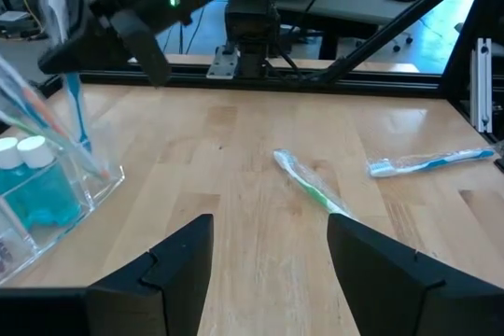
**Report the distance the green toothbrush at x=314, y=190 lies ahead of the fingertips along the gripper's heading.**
Around 8.9 in to go.

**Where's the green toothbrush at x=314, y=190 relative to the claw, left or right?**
My answer: right.

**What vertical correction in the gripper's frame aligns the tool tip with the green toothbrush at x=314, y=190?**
Go 3.4 in down.

